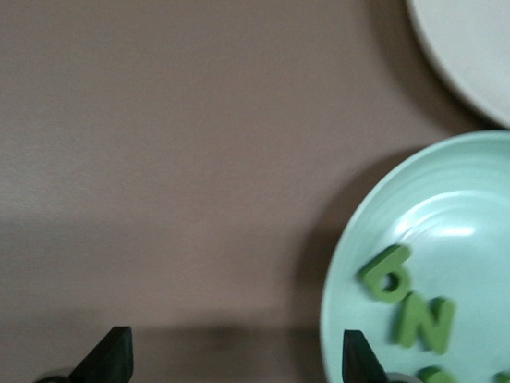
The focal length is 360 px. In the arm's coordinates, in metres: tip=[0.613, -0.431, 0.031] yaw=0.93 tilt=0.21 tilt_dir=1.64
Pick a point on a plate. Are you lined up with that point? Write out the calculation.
Plate: pixel (467, 203)
Where the gripper would land: (232, 327)
Gap right in the image ≈ 0.141 m
Gap up in the image ≈ 0.067 m
Image right, in the arm's axes = (cos(yaw), sin(yaw)) = (cos(0.93), sin(0.93)) = (0.598, 0.802)
Image up, in the arm's axes = (-sin(yaw), cos(yaw)) = (-0.802, 0.598)
Move = gap right · image right + gap up · image up = 0.141 · (0.598, 0.802) + 0.067 · (-0.802, 0.598) = (0.031, 0.153) m
Target = tip + move = (0.613, -0.431) + (0.031, 0.153) = (0.644, -0.278) m
Length of the move = √(0.031² + 0.153²) = 0.156 m
Lined up (within 0.02 m)? 0.156 ≥ 0.02, so no
